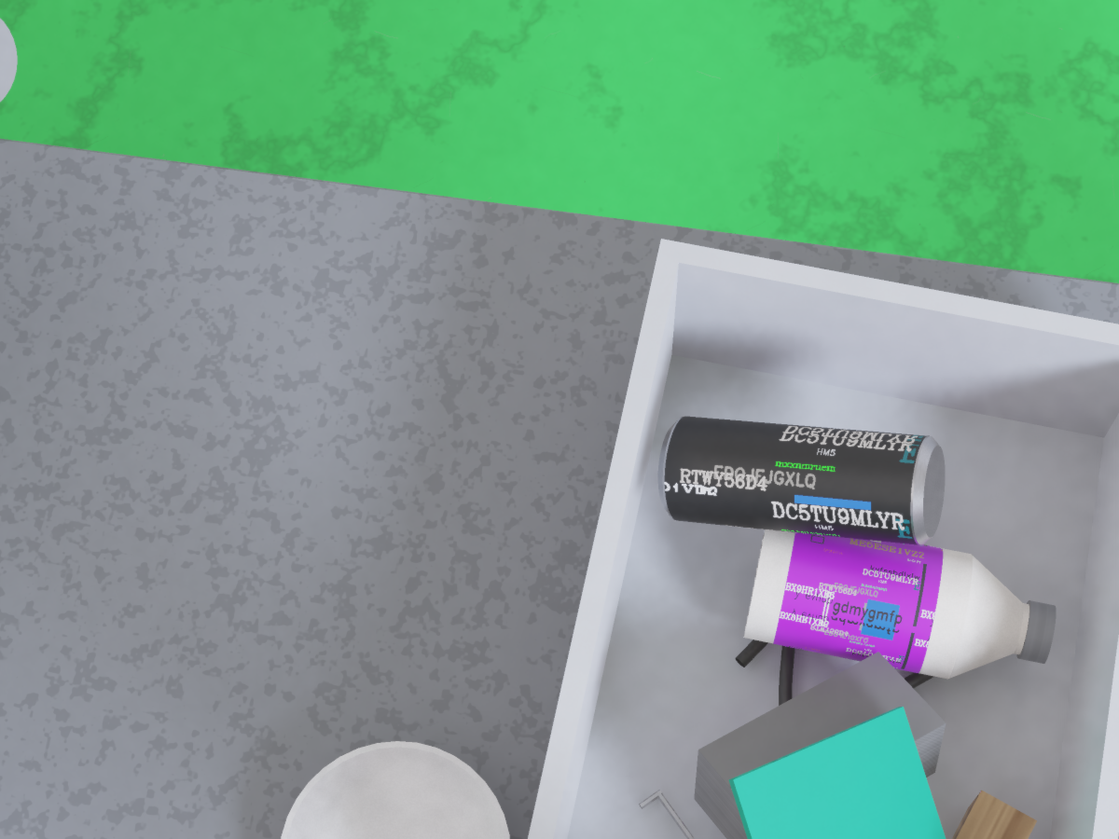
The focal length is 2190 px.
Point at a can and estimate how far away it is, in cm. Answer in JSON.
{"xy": [803, 479], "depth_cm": 105.8}
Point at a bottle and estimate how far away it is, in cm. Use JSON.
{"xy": [891, 605], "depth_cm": 108.1}
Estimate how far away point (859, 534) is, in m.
1.062
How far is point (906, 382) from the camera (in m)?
1.173
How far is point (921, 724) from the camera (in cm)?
106.1
